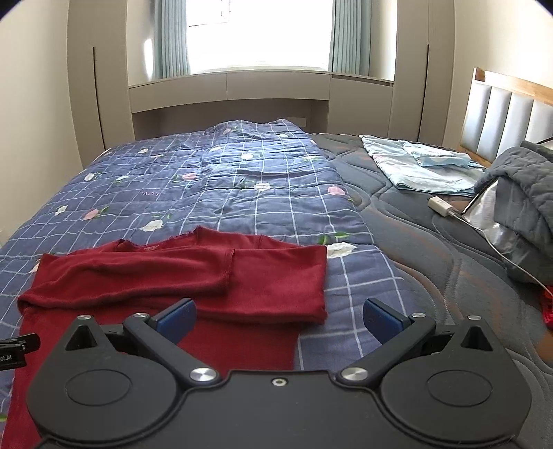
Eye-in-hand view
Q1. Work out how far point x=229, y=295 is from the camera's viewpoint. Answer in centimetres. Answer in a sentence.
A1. The distance from the camera to point x=229, y=295 is 30.6 cm.

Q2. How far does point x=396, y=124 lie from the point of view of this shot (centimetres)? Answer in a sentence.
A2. From where the picture was taken, point x=396, y=124 is about 162.4 cm away.

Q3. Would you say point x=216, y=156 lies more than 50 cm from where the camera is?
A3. yep

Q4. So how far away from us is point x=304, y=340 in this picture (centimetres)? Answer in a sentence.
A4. The camera is separated from point x=304, y=340 by 27.2 cm.

